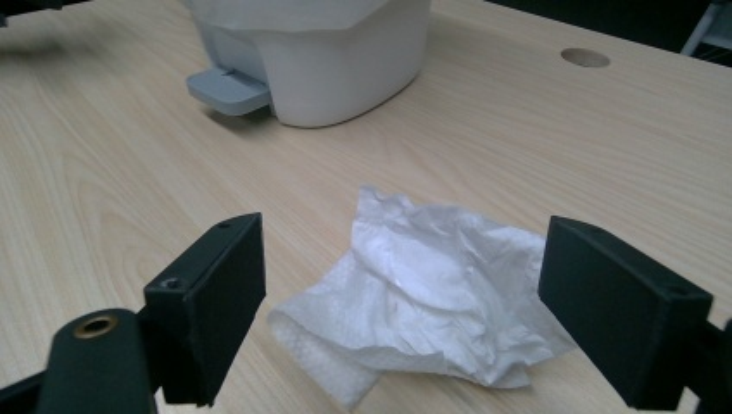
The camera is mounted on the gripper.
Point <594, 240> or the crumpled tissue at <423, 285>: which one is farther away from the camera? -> the crumpled tissue at <423, 285>
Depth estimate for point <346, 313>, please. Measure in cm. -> roughly 17.2 centimeters
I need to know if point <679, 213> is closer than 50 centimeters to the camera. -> yes
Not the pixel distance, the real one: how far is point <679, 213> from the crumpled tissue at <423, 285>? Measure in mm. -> roughly 188 millimeters
